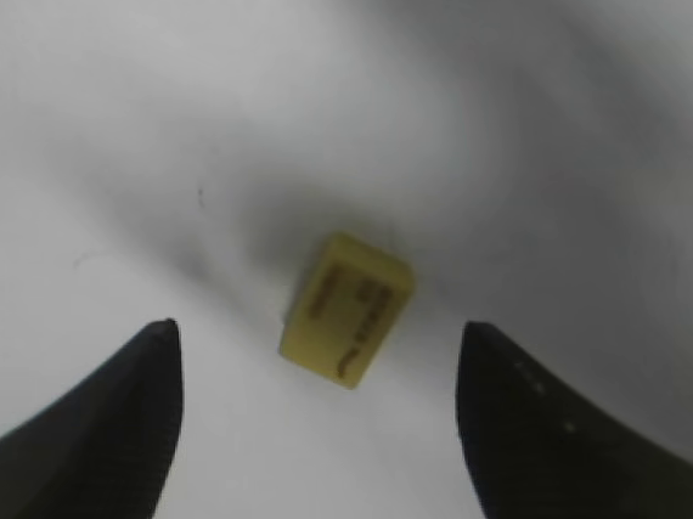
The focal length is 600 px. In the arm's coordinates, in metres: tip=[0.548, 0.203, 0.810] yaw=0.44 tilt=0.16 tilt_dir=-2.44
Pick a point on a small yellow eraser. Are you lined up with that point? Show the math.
Small yellow eraser: pixel (347, 310)
Spot straight below the gripper: (333, 309)
Error right in the image ≈ 0.004 m
Error up in the image ≈ 0.001 m
Image right, in the arm's axes = (cos(yaw), sin(yaw)) = (cos(0.44), sin(0.44)) = (0.905, 0.426)
Image up, in the arm's axes = (-sin(yaw), cos(yaw)) = (-0.426, 0.905)
Move = error right · image right + error up · image up = 0.004 · (0.905, 0.426) + 0.001 · (-0.426, 0.905) = (0.003, 0.003) m
Goal = tip + move = (0.548, 0.203) + (0.003, 0.003) = (0.551, 0.206) m
Distance to move = √(0.003² + 0.003²) = 0.004 m
Lined up (within 0.02 m)? 0.004 < 0.02, so yes
